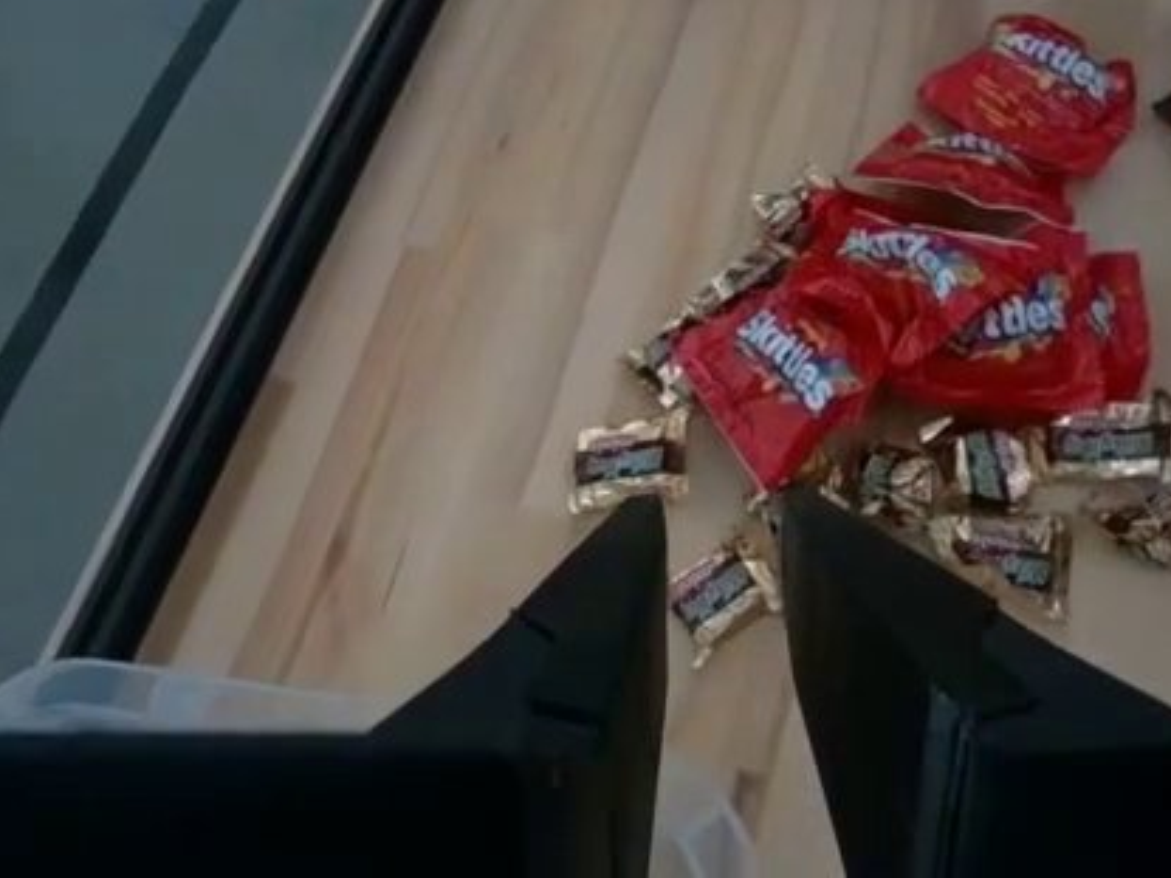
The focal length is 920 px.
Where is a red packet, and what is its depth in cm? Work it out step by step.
Position in the image: (1025, 88)
Edge pixels: (969, 54), (1124, 135)
Size in pixels = sqrt((1124 - 969)**2 + (135 - 54)**2) = 175 px
Actual size ~ 7.4 cm
Distance = focal length * actual size / size in pixels = 920 * 7.4 / 175 = 38.9 cm
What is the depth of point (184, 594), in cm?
37.2
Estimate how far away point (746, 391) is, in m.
0.337
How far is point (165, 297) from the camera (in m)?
1.484
